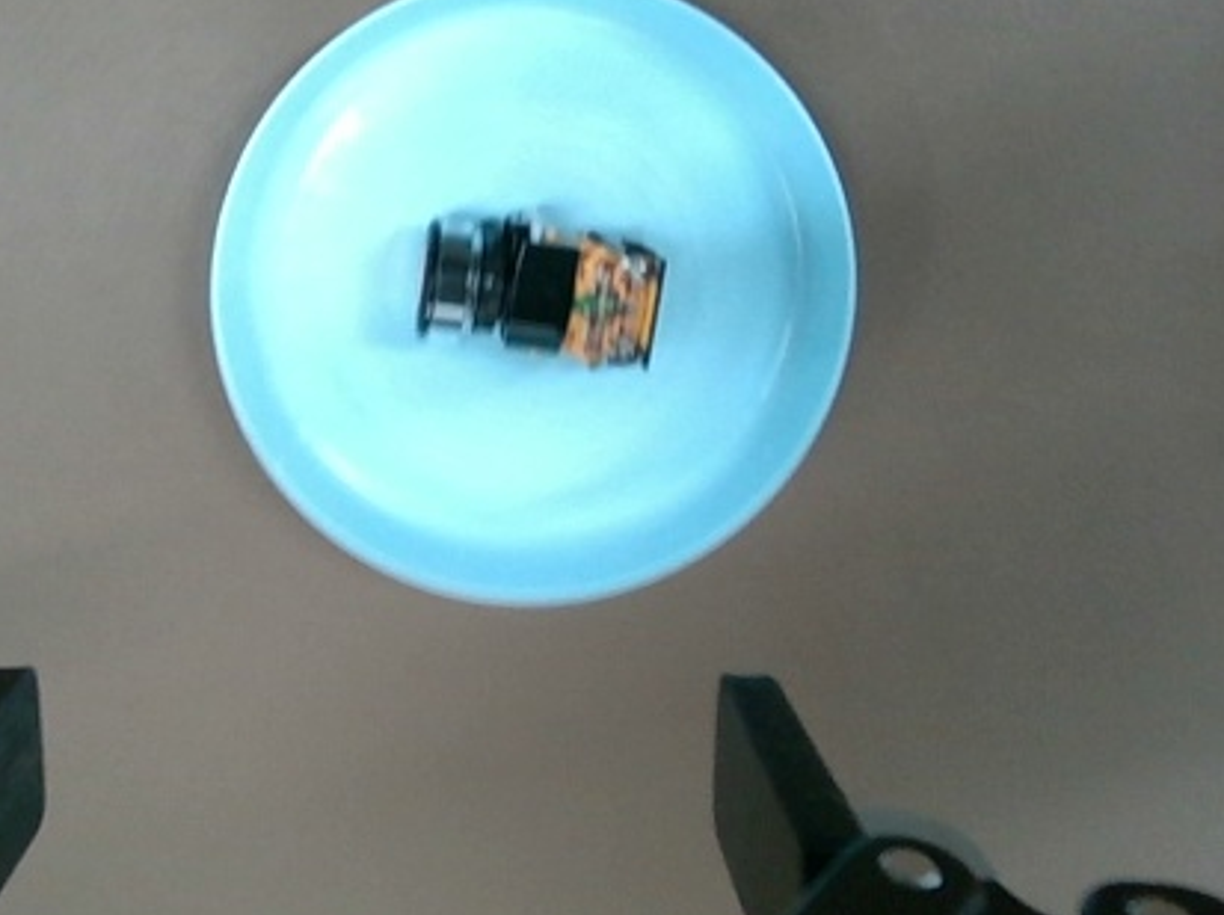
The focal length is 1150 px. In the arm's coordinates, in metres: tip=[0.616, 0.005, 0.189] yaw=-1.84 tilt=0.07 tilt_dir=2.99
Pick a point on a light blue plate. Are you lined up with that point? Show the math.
Light blue plate: at (484, 469)
Spot straight below the gripper: (412, 412)
Gap right in the picture: about 0.022 m
Gap up in the picture: about -0.019 m
Picture right, in the arm's axes = (cos(yaw), sin(yaw)) = (cos(-1.84), sin(-1.84)) = (-0.266, -0.964)
Picture up, in the arm's axes = (-sin(yaw), cos(yaw)) = (0.964, -0.266)
Move = gap right * picture right + gap up * picture up = 0.022 * (-0.266, -0.964) + (-0.019) * (0.964, -0.266) = (-0.024, -0.016) m
Goal = tip + move = (0.616, 0.005) + (-0.024, -0.016) = (0.592, -0.011) m
Distance to move = sqrt((-0.024)^2 + (-0.016)^2) = 0.029 m
Lined up (within 0.02 m)? 0.029 >= 0.02, so no
